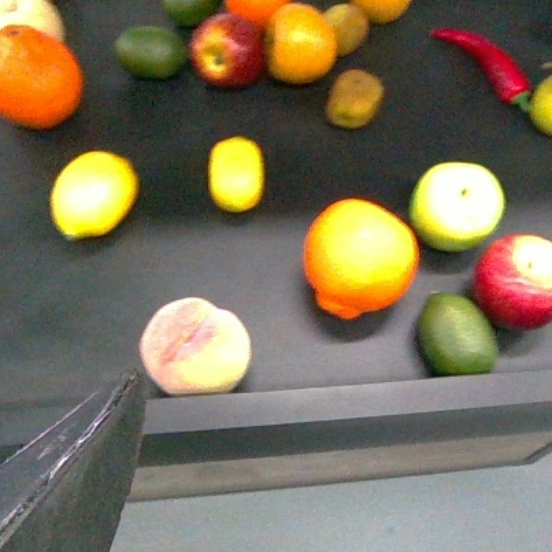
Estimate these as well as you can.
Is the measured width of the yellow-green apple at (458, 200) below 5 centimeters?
No

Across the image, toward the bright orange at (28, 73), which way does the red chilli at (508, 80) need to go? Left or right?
left

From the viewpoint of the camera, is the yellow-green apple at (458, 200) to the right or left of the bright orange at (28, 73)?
right

